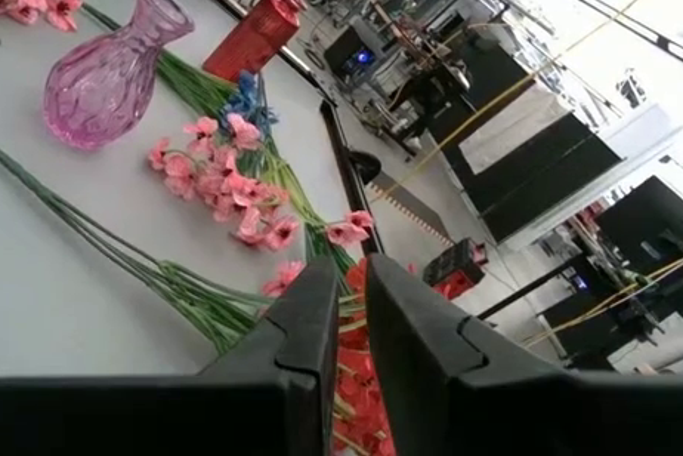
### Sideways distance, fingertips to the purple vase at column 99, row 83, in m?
My estimate is 0.137 m left.

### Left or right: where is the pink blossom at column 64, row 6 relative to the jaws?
Left.

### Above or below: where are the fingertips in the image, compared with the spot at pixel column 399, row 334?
In the image, the fingertips are above the spot at pixel column 399, row 334.

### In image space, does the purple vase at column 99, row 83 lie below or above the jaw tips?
The purple vase at column 99, row 83 appears above the jaw tips in the picture.

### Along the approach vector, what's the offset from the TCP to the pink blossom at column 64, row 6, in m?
Still 0.322 m.

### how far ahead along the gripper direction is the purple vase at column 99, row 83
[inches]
The purple vase at column 99, row 83 is 7.8 in ahead.

